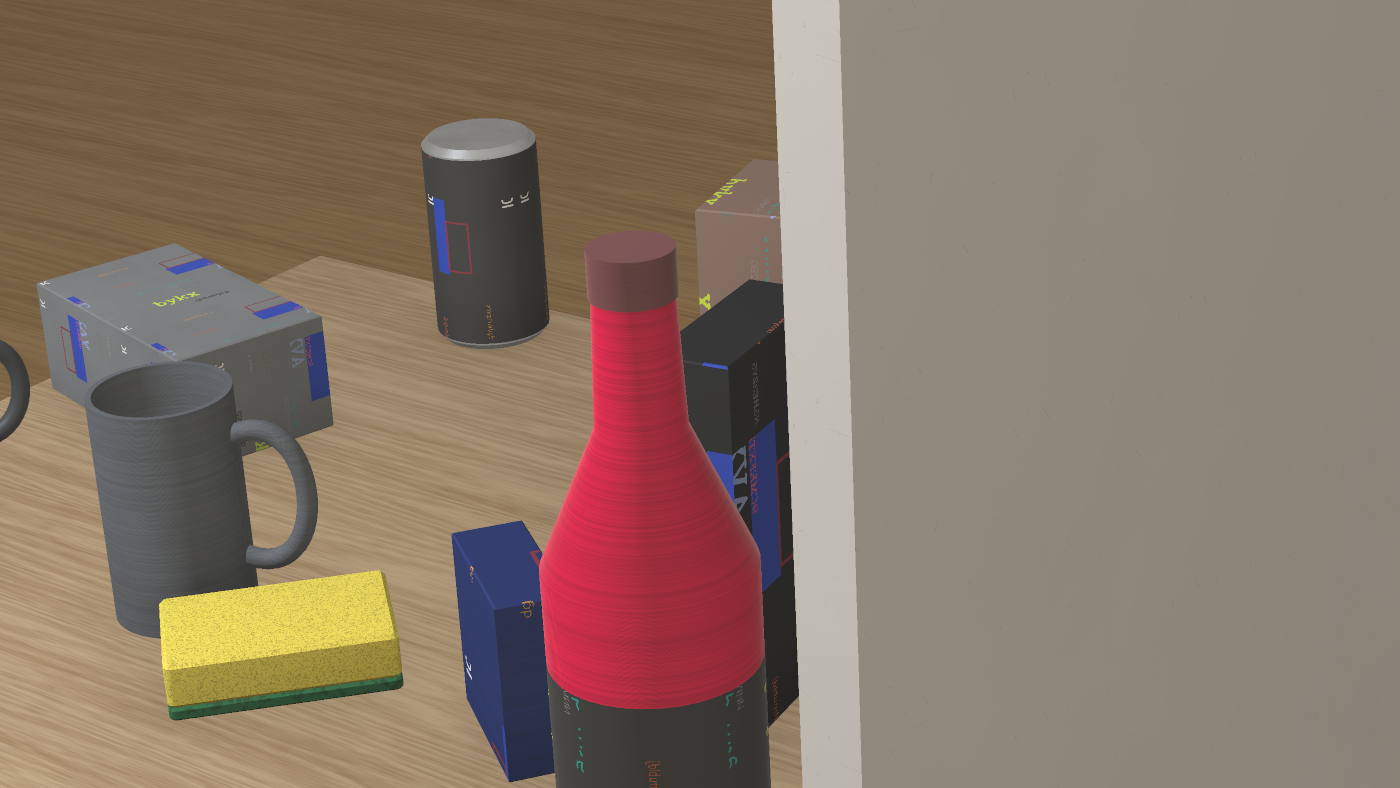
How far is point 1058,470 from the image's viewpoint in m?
0.821

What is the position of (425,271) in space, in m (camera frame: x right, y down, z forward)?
(-0.355, -0.158, 3.596)

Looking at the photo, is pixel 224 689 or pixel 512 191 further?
pixel 512 191

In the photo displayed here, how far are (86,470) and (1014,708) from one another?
78.8cm

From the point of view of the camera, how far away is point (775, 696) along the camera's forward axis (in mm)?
1209

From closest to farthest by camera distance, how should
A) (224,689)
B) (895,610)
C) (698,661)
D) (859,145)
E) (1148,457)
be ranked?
(859,145) < (895,610) < (1148,457) < (698,661) < (224,689)

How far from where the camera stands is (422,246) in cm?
368.2

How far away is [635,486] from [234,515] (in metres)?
0.439

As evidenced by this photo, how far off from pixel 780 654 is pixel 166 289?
20.00 inches

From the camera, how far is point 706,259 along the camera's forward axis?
4.070 ft

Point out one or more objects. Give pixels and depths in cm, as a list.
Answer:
- box (505,644): 115.2 cm

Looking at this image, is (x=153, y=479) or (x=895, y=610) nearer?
(x=895, y=610)

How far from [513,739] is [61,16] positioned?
3883 mm

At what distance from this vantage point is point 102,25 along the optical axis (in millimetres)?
4761

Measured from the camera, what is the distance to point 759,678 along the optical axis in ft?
3.131

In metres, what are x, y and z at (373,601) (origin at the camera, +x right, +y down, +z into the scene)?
(-0.150, 0.095, 1.275)

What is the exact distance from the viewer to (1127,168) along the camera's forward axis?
81.8cm

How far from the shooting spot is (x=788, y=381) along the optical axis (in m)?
0.727
